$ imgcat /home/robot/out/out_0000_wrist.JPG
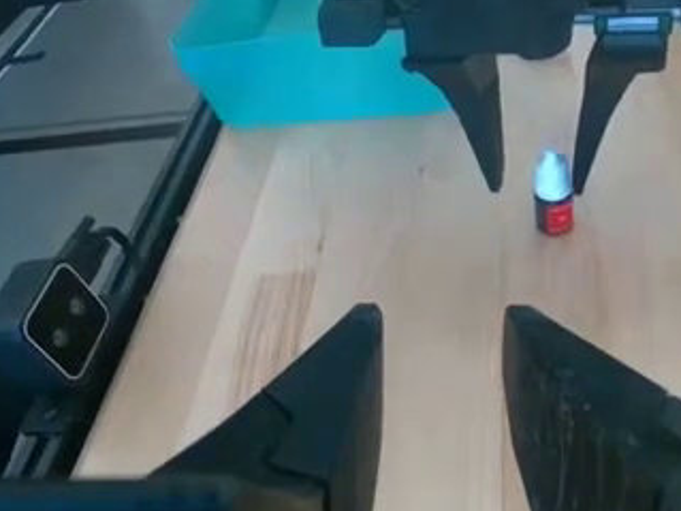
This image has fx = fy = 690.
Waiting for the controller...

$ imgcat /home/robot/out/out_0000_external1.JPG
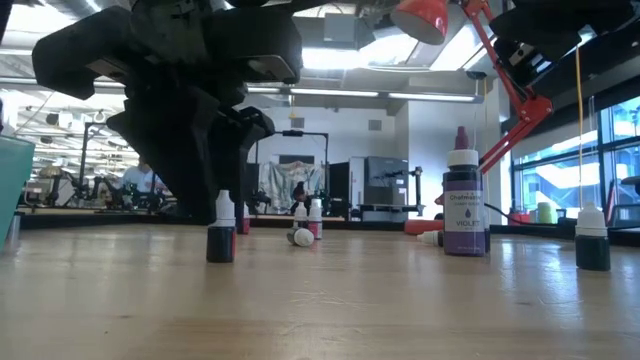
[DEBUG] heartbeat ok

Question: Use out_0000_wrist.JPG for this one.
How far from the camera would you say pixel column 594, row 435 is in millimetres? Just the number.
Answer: 70

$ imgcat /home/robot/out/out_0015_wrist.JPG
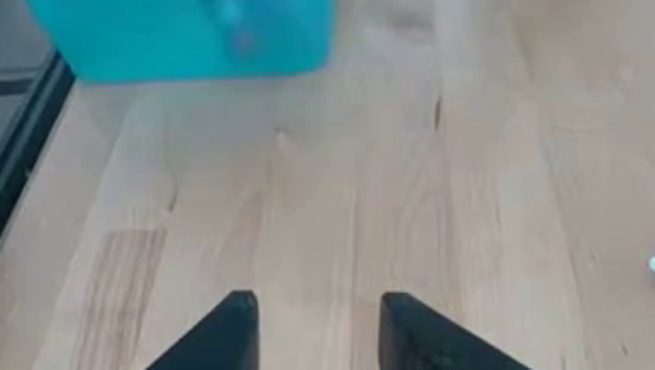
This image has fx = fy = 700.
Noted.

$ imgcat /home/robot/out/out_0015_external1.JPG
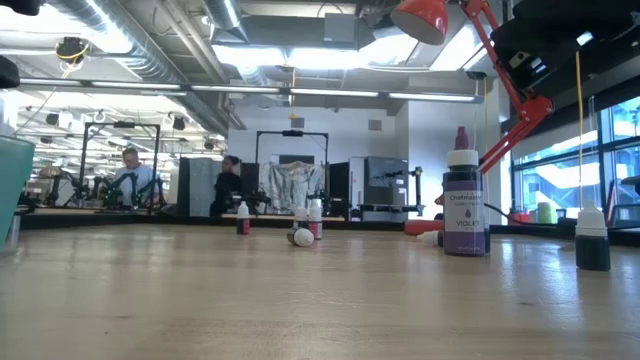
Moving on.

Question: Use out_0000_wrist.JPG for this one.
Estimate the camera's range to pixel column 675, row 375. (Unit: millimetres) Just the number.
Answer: 271

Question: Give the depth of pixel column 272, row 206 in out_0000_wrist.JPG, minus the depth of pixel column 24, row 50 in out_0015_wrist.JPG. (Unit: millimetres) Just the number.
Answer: -1635

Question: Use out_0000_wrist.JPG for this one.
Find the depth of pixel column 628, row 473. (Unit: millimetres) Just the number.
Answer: 63

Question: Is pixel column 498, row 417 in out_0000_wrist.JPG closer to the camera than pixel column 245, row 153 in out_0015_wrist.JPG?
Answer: yes

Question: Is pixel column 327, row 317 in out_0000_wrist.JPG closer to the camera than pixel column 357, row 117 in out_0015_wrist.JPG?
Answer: yes

